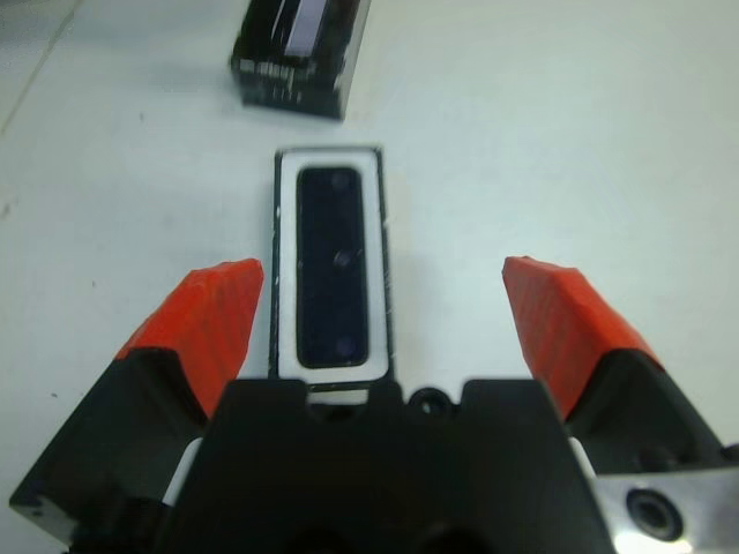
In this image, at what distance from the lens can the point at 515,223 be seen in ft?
0.58

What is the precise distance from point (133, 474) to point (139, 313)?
109 mm

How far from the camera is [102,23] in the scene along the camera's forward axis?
191 mm

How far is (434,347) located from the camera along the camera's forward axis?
15.9 centimetres

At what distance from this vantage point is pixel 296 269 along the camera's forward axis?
144 mm

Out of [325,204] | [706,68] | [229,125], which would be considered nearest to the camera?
[325,204]

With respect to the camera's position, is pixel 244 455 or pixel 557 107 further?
pixel 557 107

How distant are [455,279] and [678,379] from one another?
11.7 cm

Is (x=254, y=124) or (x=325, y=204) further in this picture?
(x=254, y=124)

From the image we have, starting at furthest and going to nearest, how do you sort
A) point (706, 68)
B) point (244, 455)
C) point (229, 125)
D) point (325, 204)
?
point (706, 68), point (229, 125), point (325, 204), point (244, 455)

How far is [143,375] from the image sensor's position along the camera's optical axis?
0.07 meters

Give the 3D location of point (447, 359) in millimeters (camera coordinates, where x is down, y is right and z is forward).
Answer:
(28, 31, 158)

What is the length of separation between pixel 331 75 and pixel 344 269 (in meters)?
0.09

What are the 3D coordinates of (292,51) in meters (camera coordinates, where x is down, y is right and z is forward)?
(-0.117, -0.042, 0.162)

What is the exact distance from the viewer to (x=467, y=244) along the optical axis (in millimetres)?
173

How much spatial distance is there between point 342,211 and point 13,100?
7.64 inches

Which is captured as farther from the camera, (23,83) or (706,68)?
(706,68)

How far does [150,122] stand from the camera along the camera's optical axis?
17.7 centimetres

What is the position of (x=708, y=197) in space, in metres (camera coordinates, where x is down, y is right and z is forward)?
(-0.057, 0.186, 0.191)

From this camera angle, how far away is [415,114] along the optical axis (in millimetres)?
190

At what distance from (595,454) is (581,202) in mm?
147

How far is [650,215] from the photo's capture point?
0.609ft

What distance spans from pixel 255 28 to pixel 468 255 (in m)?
0.15
